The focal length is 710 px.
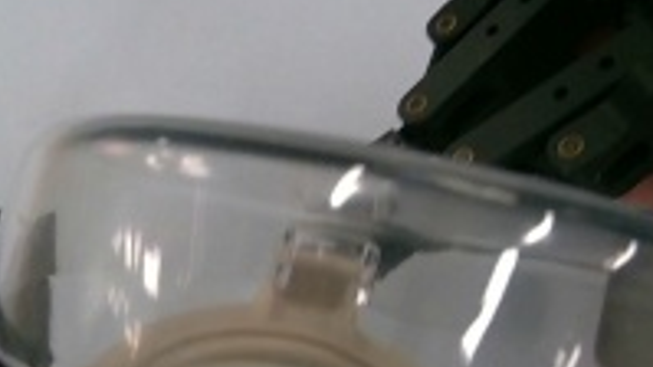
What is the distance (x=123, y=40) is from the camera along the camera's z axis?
29.9 cm

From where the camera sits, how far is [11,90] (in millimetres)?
267

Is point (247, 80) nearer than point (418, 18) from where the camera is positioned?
Yes

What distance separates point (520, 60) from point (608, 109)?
0.029 meters

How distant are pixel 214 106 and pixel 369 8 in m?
0.104

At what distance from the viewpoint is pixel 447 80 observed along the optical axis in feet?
0.556

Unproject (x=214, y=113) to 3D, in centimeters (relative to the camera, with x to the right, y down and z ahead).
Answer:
(-4.5, -2.8, 28.4)

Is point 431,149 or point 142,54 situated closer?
point 431,149

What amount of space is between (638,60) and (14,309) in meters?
0.121

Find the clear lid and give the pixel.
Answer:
(362, 319)

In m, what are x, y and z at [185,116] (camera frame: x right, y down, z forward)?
(-0.056, -0.026, 0.279)

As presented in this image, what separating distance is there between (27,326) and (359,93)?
24.0 centimetres

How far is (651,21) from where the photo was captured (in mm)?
147

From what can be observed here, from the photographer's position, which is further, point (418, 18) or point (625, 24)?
point (418, 18)

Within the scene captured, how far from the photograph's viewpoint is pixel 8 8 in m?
0.296

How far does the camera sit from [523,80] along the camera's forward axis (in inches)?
6.77

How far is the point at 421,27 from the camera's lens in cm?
34.8

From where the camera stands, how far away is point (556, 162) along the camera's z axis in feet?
0.483
